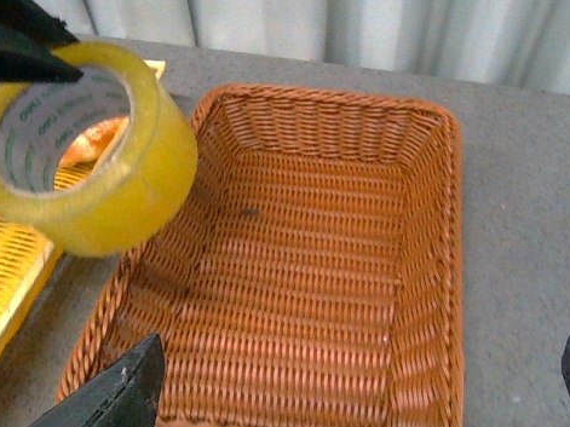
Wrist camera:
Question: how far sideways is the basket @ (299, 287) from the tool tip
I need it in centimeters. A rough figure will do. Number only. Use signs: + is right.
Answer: -2

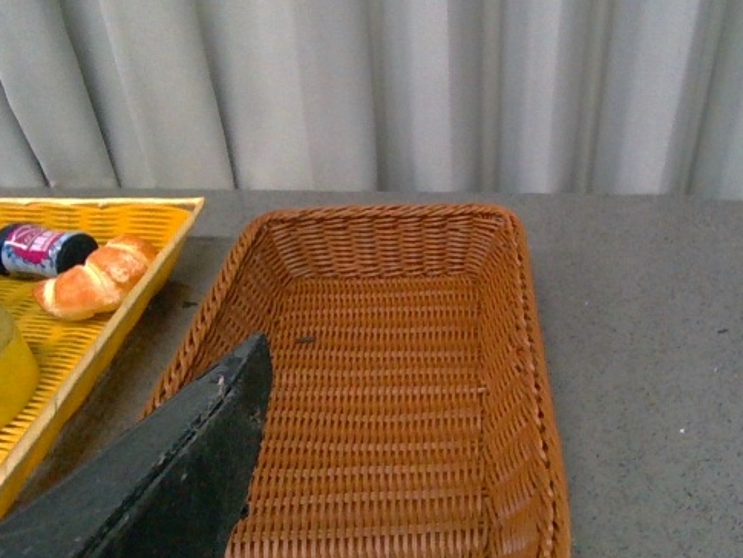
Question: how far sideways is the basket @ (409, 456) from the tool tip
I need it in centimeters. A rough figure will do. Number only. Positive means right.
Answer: -4

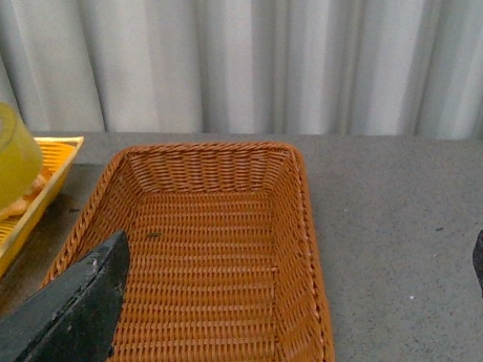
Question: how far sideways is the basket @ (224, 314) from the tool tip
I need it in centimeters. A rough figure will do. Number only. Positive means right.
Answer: -4

